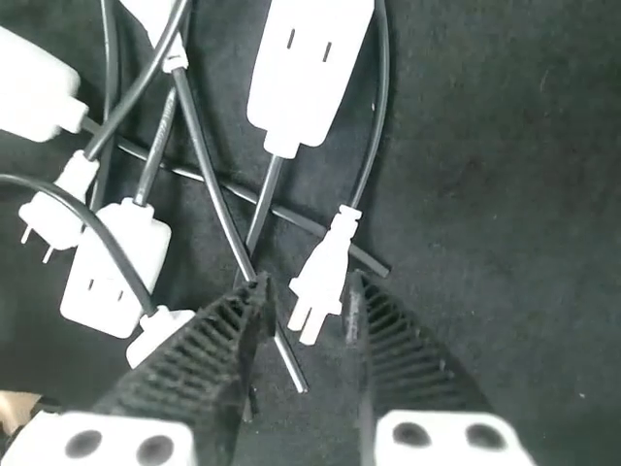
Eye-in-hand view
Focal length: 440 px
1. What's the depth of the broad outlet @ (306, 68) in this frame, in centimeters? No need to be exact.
Roughly 14 cm.
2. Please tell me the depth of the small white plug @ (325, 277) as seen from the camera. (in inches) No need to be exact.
Roughly 6 in.
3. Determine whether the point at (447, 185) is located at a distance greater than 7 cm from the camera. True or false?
True.
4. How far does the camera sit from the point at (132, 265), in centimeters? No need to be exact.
Roughly 17 cm.
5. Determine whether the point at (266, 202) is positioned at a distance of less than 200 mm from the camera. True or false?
True.
